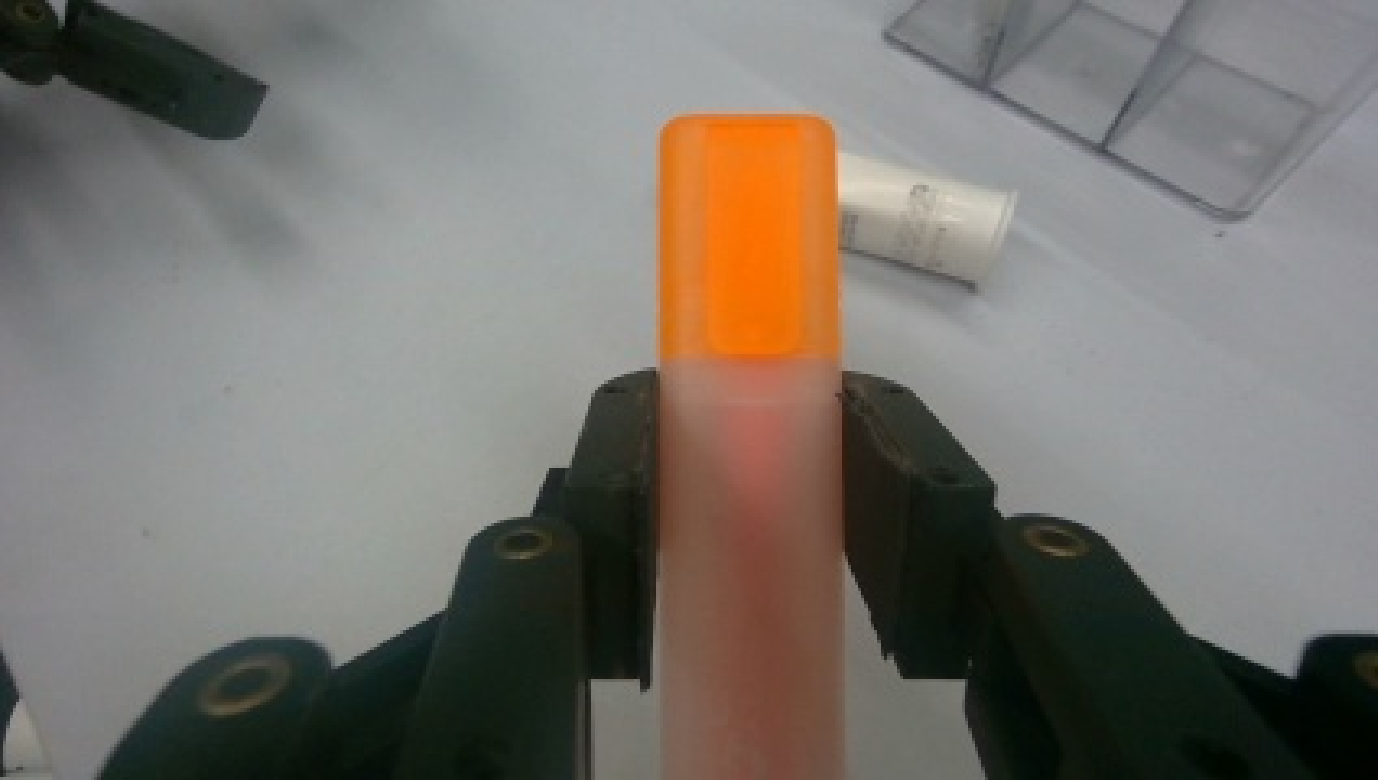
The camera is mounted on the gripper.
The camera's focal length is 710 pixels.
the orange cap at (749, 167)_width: 2 cm
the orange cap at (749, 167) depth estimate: 9 cm
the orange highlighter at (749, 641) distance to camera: 8 cm
